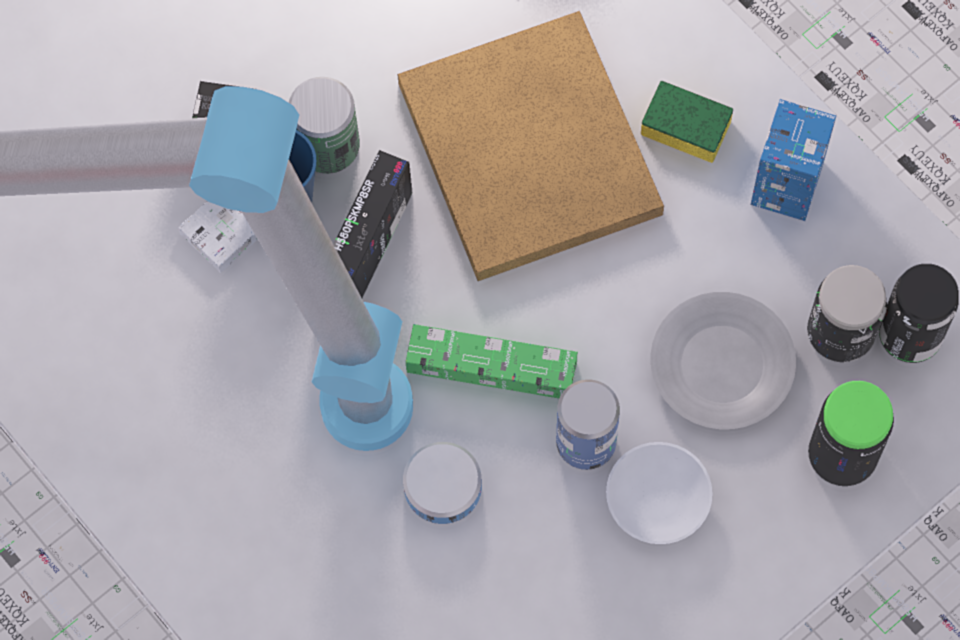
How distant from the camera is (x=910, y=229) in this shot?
2.984 meters

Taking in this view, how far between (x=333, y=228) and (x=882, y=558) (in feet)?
3.378

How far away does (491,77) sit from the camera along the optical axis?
3.022m

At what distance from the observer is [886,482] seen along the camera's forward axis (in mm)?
2885

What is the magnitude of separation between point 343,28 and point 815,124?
0.572 meters

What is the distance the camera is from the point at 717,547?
9.395ft

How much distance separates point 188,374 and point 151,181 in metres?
0.648

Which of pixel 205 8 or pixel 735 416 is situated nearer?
pixel 735 416

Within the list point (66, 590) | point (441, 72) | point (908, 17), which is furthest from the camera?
point (908, 17)

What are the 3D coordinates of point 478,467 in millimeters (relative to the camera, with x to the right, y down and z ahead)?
(-2, 159, 2864)

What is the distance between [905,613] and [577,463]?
879mm

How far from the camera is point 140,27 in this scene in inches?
121.37

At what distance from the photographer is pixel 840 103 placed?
12.568ft

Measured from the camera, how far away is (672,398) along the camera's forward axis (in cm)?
290.4

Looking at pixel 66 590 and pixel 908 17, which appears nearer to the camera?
pixel 66 590

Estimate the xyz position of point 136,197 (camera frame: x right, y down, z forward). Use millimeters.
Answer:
(-390, -139, 3011)

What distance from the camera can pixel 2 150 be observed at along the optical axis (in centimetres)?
239.6
